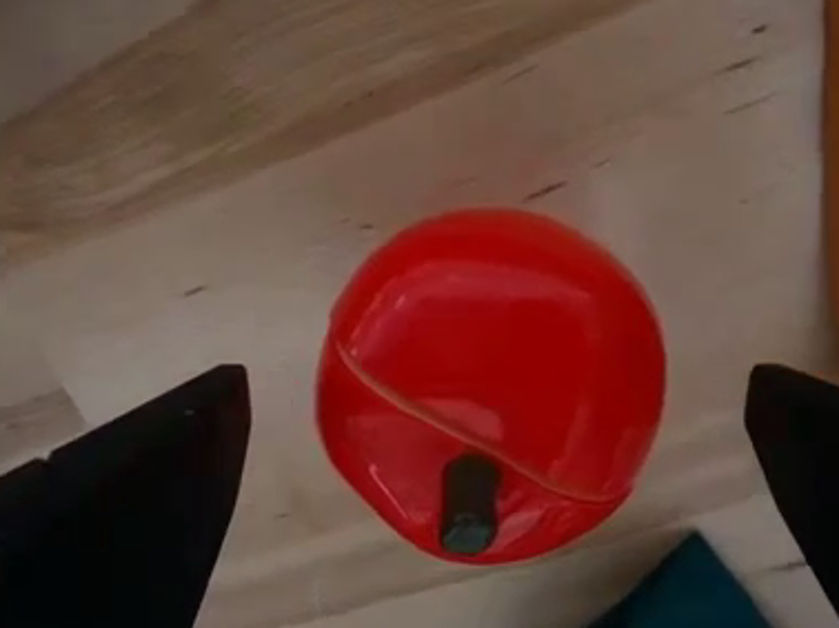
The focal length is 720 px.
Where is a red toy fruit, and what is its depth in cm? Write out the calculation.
Position in the image: (493, 360)
Edges: (450, 557), (531, 215)
Apparent span = sqrt((531 - 450)^2 + (557 - 215)^2) = 351 px
Real span: about 4.8 cm
Distance from the camera = focal length * real span / apparent span = 720 * 4.8 / 351 = 9.8 cm
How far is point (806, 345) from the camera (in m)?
0.15
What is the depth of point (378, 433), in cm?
10.6
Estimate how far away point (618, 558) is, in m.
0.17
